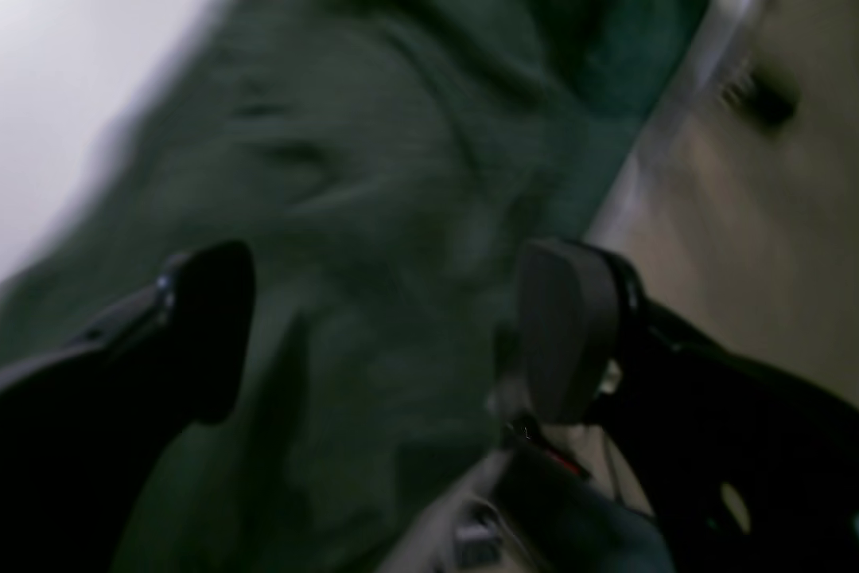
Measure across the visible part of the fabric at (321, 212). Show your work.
True size ≈ 15.9 cm
Opposite edges: (171, 88), (492, 354)
Size in the image = √((492 − 171)² + (354 − 88)²) = 417 px
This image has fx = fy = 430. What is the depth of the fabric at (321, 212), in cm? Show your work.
Distance = focal length × true size ÷ size in the image = 430 × 15.9 ÷ 417 = 16.4 cm
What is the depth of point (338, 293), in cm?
16.5
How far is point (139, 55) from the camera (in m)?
0.164
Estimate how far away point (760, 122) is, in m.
0.160
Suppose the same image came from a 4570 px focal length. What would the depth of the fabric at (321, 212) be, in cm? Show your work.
Distance = focal length × true size ÷ size in the image = 4570 × 15.9 ÷ 417 = 174.3 cm
